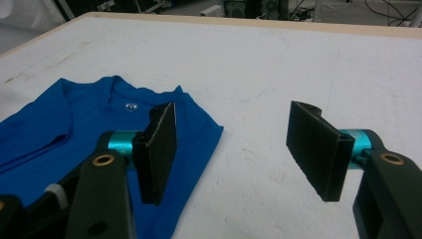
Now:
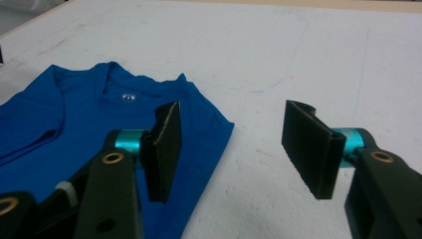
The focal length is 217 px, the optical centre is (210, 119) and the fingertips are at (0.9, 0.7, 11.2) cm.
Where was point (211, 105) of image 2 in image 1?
[204, 112]
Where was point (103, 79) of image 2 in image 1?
[107, 90]
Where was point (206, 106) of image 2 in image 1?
[200, 113]
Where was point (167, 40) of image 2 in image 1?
[165, 56]
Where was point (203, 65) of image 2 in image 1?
[197, 78]
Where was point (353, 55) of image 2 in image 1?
[325, 70]
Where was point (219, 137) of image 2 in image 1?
[210, 139]
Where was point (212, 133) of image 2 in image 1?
[204, 135]
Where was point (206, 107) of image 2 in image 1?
[200, 113]
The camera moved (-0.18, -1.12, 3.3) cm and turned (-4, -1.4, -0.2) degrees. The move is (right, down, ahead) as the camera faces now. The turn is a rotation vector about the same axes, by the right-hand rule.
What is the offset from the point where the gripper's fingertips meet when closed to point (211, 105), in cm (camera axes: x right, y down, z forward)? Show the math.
Match in image 1: (204, 112)
Lens distortion: small
Corrected for the turn = (204, 112) rotated by (4, 1.4, 0.2) degrees = (209, 97)
Shift in y = 97 - 105 = -8 px, too small to triangulate
Estimated depth ~ 21.1 cm
Right of the camera = (x - centre x) * depth / focal length = (211 - 210) * 21.1 / 217 = 0.1 cm
Down from the camera = (y - centre y) * depth / focal length = (105 - 119) * 21.1 / 217 = -1.4 cm
Offset = (right, down, depth) - fingertips = (0.1, -1.4, 21.1) - (0.9, 0.7, 11.2) = (-0.8, -2.1, 9.9) cm
Is that point where the fingertips would close? no
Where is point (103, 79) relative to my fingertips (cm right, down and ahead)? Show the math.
Match in image 1: (107, 90)
Lens distortion: small
Corrected for the turn = (107, 90) rotated by (4, 1.4, 0.2) degrees = (112, 74)
Shift in x = 112 - 103 = 9 px, too small to triangulate
Estimated depth ~ 27.7 cm
Right of the camera = (x - centre x) * depth / focal length = (103 - 210) * 27.7 / 217 = -13.7 cm
Down from the camera = (y - centre y) * depth / focal length = (79 - 119) * 27.7 / 217 = -5.1 cm
Offset = (right, down, depth) - fingertips = (-13.7, -5.1, 27.7) - (0.9, 0.7, 11.2) = (-14.6, -5.8, 16.5) cm
Is that point where the fingertips would close? no
